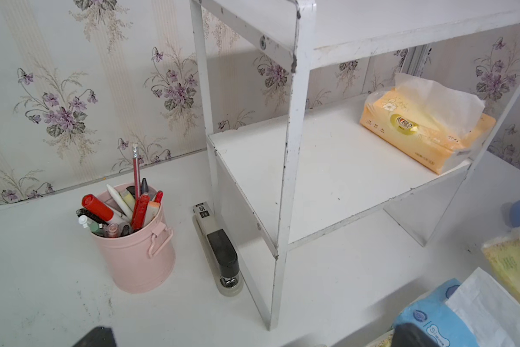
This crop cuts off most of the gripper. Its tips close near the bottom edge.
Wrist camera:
After going 10 cm forward, am I still short of the pink pen cup at pixel column 137, row 256? Yes or no?
Yes
Quick one: fingertip distance to the blue tissue pack at pixel column 427, row 312?
Around 33.0 cm
Does the pink pen cup at pixel column 137, row 256 sit on the left-hand side of the gripper in this picture? Yes or no?
Yes
